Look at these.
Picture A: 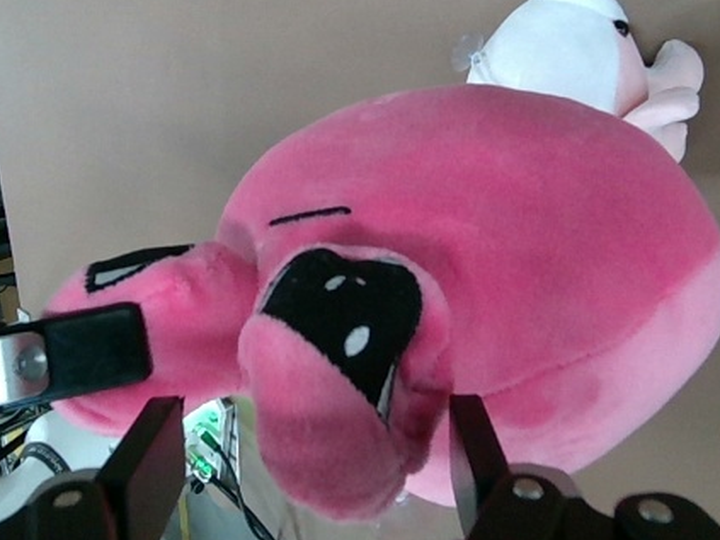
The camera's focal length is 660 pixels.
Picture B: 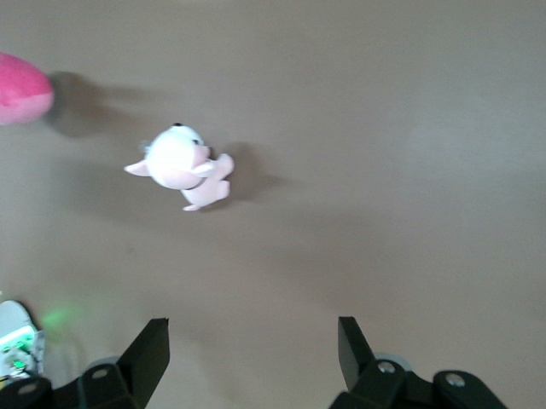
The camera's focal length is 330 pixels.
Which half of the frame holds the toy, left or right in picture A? Right.
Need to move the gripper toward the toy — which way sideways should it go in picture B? Left.
